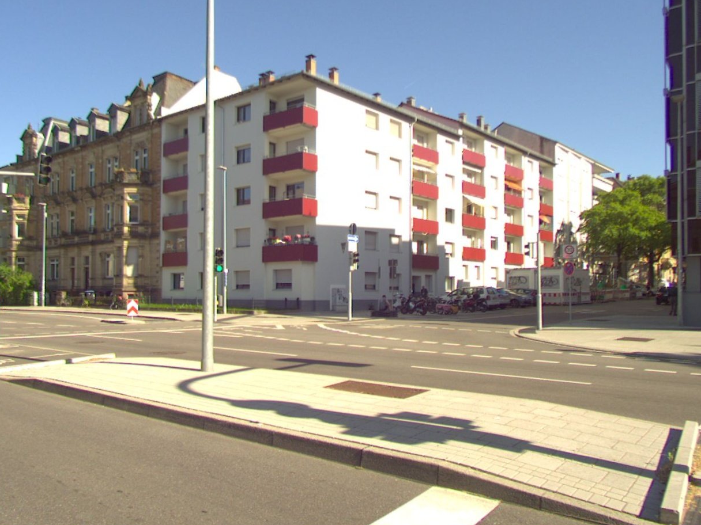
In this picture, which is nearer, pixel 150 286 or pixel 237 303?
pixel 237 303

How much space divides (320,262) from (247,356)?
903 inches

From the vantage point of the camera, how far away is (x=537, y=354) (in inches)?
587

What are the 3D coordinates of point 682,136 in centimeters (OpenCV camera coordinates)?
(1294, -481, 2419)

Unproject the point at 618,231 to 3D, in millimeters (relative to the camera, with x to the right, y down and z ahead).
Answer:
(27299, -3020, 62431)

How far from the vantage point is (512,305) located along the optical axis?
4354cm

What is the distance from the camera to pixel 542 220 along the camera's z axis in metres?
63.2

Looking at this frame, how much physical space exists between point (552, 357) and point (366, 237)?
86.9ft

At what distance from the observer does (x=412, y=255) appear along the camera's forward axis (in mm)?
43958

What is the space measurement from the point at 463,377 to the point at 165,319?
26.1 metres

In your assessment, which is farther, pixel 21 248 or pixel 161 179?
pixel 21 248

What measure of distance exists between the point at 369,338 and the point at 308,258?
16007 mm

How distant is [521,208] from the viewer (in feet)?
194

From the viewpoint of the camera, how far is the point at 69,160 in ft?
169

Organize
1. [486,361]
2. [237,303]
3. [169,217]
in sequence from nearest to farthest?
1. [486,361]
2. [237,303]
3. [169,217]

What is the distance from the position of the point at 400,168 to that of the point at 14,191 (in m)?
41.3

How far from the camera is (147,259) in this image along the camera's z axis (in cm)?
4323

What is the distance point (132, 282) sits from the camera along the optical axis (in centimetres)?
4244

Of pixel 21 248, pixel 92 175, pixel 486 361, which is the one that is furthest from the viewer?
pixel 21 248

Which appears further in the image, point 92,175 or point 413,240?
point 92,175

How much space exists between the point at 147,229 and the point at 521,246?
3643 centimetres

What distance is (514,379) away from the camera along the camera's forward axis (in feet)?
32.0

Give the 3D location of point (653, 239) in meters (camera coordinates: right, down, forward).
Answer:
(33.01, -2.43, 67.09)
